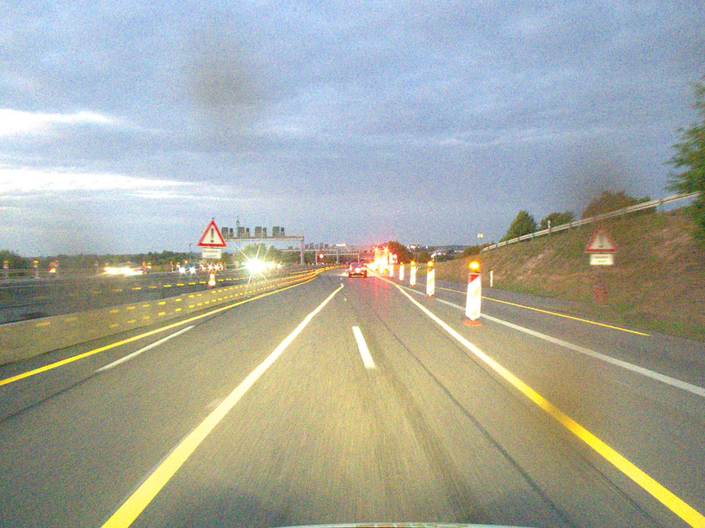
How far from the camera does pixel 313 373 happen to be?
9.63 meters

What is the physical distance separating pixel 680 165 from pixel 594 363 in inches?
691

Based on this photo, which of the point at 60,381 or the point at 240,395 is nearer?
the point at 240,395

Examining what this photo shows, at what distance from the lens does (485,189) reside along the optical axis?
1776 cm

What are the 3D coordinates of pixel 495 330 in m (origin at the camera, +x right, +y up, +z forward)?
(3.23, -1.43, 15.99)

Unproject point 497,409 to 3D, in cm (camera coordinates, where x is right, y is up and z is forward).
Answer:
(150, -144, 732)

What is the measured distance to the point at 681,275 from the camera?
81.8 feet

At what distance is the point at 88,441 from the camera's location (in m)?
6.03

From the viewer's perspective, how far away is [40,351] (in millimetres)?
11191

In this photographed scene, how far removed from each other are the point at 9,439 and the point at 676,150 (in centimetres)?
2466

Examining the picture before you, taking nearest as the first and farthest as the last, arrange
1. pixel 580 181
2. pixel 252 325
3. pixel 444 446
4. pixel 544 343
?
pixel 444 446 < pixel 544 343 < pixel 252 325 < pixel 580 181

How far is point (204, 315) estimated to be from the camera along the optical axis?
19.7 m

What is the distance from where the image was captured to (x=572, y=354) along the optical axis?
38.6 feet

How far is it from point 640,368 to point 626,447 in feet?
16.2

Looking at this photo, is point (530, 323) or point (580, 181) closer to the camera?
point (530, 323)

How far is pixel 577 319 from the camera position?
1919 centimetres

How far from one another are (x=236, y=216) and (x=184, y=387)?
63.8 feet

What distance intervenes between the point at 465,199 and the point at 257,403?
11567 mm

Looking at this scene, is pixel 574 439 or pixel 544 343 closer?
pixel 574 439

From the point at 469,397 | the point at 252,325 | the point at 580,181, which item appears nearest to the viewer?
the point at 469,397

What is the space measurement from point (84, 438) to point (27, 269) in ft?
222

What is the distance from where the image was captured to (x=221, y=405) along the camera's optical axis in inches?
294

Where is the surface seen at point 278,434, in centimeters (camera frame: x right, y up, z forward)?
(-66, -145, 638)
